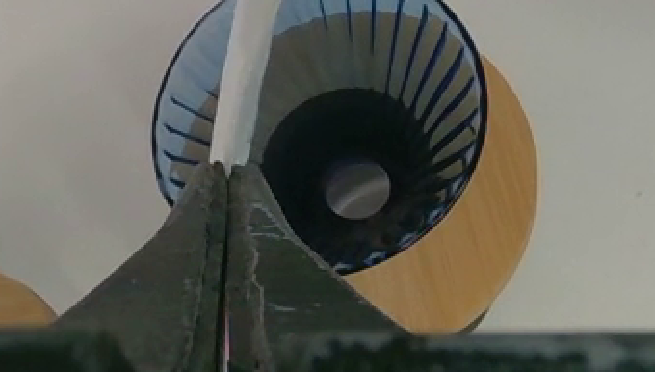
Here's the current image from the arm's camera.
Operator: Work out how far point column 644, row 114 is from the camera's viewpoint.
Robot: 16.3 in.
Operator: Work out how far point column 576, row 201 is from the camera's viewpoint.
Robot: 16.1 in.
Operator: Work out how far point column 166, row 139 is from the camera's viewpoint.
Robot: 9.5 in.
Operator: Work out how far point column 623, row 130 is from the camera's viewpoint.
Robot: 16.3 in.
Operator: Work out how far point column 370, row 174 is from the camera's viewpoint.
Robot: 11.8 in.
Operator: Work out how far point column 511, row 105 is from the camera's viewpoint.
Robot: 11.0 in.
